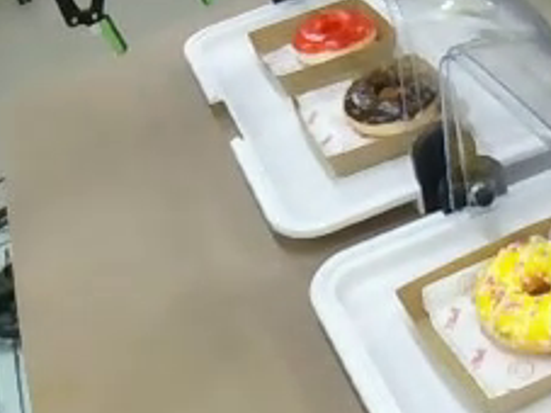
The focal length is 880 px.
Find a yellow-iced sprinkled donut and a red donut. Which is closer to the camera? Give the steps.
Yellow-iced sprinkled donut: at (542, 295), depth ≈ 59.3 cm
Red donut: at (338, 30), depth ≈ 93.3 cm
Compare the depths: 59.3 < 93.3
Closer: yellow-iced sprinkled donut
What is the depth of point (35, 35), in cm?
330.7
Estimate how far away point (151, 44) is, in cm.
110.6
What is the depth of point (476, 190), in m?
0.66
